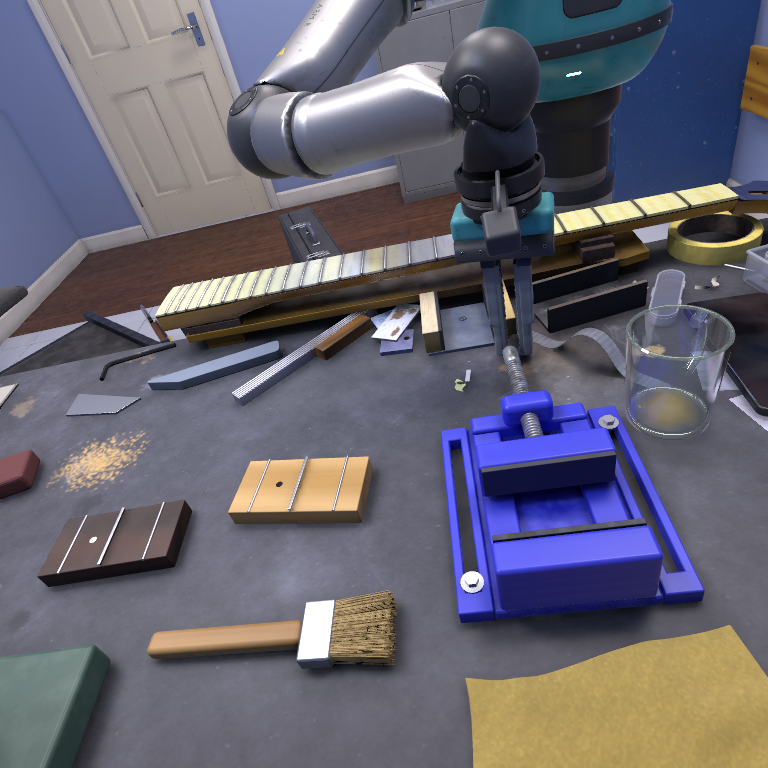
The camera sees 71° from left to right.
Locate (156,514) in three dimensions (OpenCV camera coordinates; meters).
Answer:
(-0.191, 0.109, 0.451)

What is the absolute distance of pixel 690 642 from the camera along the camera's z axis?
0.991ft

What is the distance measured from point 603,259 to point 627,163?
6.089ft

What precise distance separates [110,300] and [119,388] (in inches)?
98.75

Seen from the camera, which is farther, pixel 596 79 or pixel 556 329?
pixel 596 79

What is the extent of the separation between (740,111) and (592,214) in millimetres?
1994

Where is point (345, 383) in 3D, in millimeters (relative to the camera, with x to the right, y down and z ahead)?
(-40, -1, 563)

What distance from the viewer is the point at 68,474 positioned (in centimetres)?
54.5

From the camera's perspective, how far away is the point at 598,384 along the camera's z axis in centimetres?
48.1

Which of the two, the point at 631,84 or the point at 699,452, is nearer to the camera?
the point at 699,452

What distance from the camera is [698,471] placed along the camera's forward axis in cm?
38.9

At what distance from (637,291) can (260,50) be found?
120.23 inches

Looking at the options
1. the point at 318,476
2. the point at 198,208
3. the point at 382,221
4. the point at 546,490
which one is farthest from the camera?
the point at 198,208

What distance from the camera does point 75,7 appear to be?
2769mm

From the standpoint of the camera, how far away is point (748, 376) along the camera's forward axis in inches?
17.21

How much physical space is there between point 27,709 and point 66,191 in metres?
3.738

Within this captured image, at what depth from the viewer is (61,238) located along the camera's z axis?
10.986ft

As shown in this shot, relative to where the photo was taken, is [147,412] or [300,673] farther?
[147,412]

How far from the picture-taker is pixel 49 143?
315.7cm

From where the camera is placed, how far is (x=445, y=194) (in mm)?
2992

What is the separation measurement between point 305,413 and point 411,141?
268 millimetres

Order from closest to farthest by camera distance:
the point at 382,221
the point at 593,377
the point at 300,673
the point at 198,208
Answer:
the point at 300,673, the point at 593,377, the point at 382,221, the point at 198,208

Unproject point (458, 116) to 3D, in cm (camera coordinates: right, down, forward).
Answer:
(5.3, -19.0, 38.3)
